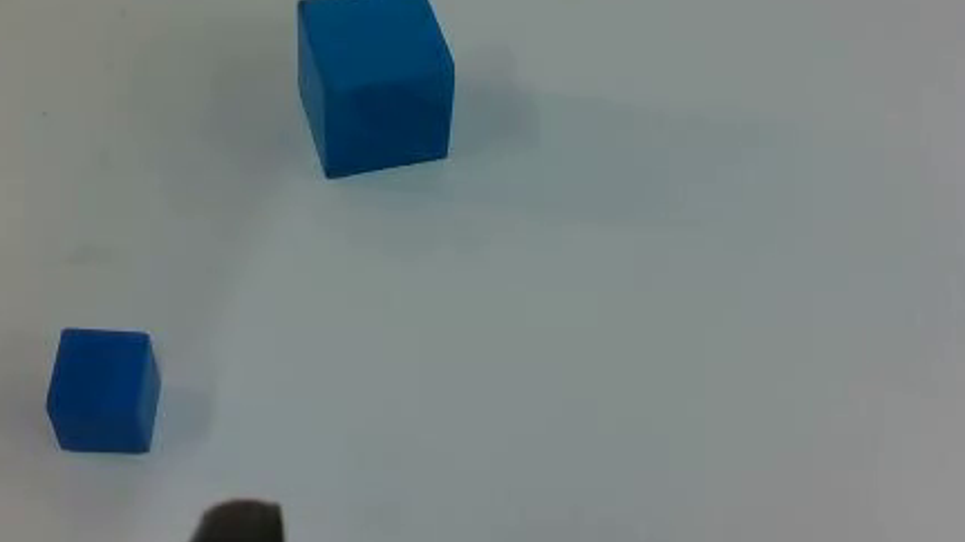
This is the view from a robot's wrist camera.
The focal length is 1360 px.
gripper aperture needed for the small block at (101, 393), in centimeters? Round it. Tell me briefly.
4 cm or so.
In this picture, how far from the camera is the big block at (377, 77), in centimeters? Round it. Tell me briefly.
49 cm.
what is distance between the small block at (101, 393) and the big block at (377, 77)
[centimeters] Round it. Tell me briefly.
Estimated: 15 cm.
Find the distance between the small block at (101, 393) and the camera. [centimeters] Round it. Tell me briefly.
About 43 cm from the camera.
